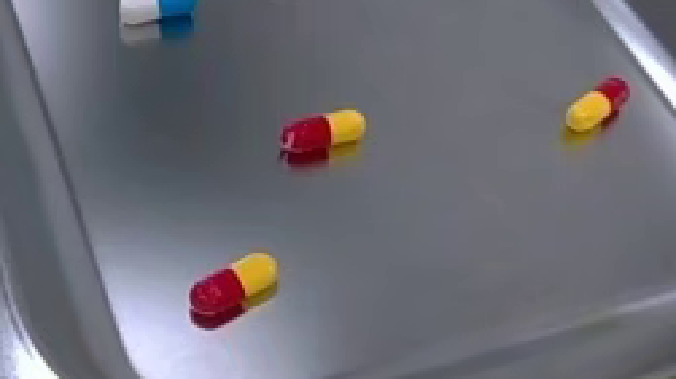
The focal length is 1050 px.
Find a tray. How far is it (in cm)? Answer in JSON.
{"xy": [494, 270], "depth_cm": 23.1}
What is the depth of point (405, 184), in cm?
24.5
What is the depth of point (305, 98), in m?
0.259
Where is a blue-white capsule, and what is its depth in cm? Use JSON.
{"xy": [176, 1], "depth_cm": 26.9}
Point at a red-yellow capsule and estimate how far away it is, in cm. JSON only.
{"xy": [308, 135], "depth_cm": 24.4}
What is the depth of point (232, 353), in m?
0.212
